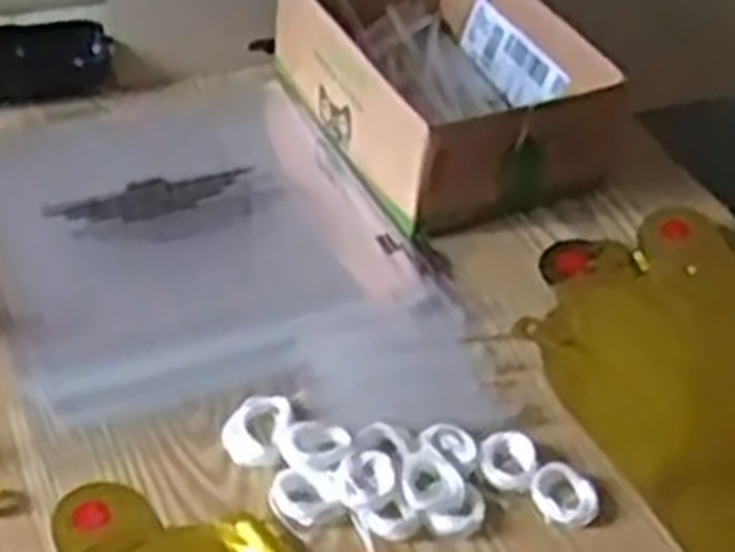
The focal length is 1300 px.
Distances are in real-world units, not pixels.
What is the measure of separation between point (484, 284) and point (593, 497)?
5.77 inches

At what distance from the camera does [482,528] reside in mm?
541

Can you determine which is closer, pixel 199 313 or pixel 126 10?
pixel 199 313

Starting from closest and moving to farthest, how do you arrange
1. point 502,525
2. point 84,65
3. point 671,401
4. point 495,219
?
point 502,525, point 671,401, point 495,219, point 84,65

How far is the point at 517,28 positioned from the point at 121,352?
0.323 meters

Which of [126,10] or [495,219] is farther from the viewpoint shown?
[126,10]

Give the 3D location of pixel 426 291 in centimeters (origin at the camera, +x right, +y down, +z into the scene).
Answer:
(3.0, 0.8, 65.5)

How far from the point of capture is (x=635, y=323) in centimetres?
64.4

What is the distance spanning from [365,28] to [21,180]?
0.230m

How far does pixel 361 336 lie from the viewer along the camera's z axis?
62.5 cm

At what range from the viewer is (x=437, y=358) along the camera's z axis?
616 millimetres

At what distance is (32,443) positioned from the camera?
21.91 inches

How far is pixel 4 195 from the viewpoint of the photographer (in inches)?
26.74

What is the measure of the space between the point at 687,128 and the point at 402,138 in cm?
22.5

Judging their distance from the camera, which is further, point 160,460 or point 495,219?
point 495,219

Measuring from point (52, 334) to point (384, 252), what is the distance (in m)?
0.174

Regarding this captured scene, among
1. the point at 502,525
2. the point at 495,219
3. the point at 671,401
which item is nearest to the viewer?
the point at 502,525

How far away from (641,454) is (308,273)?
190 mm

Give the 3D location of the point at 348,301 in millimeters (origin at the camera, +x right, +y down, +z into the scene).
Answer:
(-9, 12, 646)

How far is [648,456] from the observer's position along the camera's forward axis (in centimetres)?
57.8

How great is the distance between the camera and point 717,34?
111.9 centimetres

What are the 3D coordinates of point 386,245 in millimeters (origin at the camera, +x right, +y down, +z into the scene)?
(10, -16, 679)

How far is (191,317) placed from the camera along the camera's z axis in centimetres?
63.4
